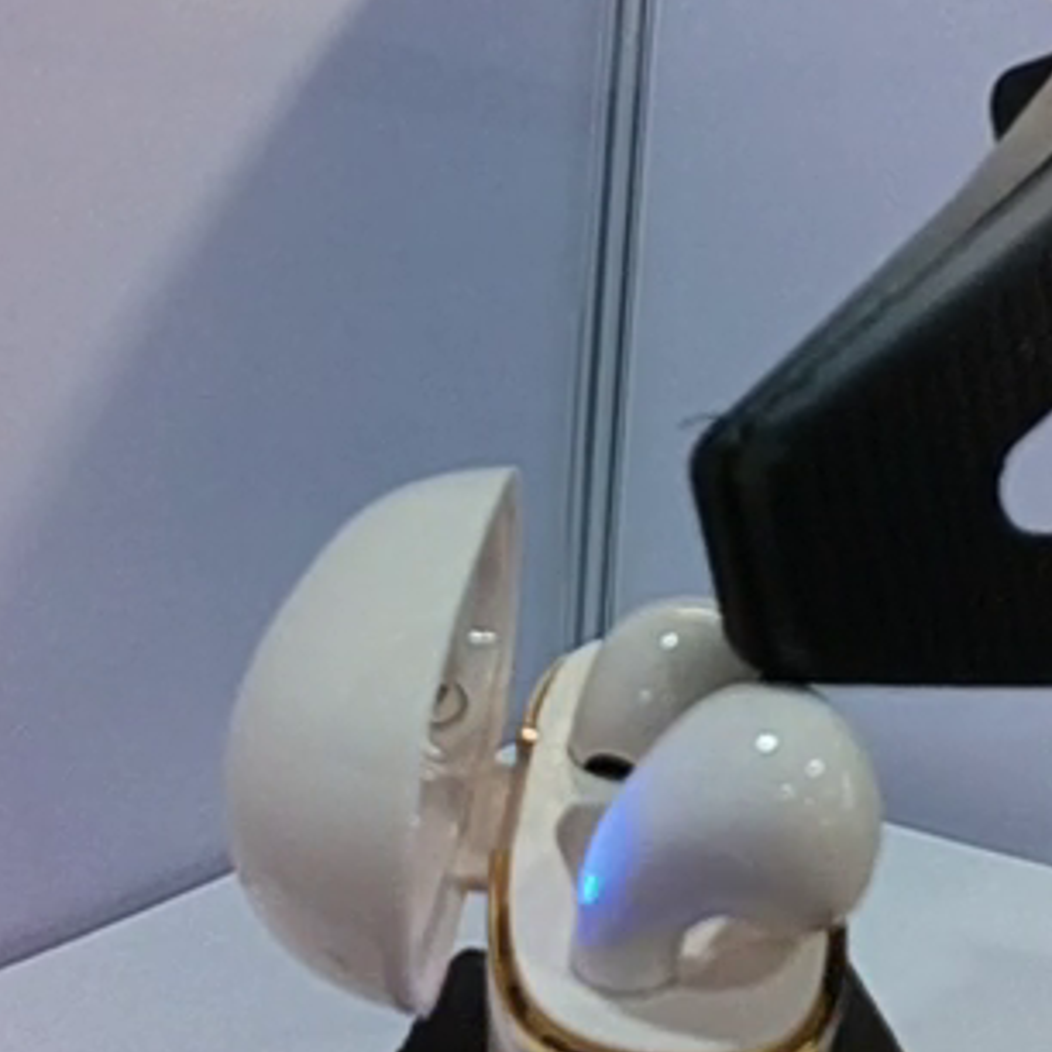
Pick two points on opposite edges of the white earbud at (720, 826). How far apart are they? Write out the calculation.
True span ~ 1.8 cm
Endpoints: (578, 876), (870, 775)
Apparent span = sqrt((870 - 578)**2 + (876 - 775)**2) = 309 px
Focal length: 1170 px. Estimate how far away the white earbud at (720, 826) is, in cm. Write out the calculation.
Depth = focal length * true span / apparent span = 1170 * 1.8 / 309 = 6.8 cm
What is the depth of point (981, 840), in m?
0.828
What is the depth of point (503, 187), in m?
0.840
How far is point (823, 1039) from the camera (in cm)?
6.6
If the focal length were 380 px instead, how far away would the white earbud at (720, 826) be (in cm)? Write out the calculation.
Depth = focal length * true span / apparent span = 380 * 1.8 / 309 = 2.2 cm
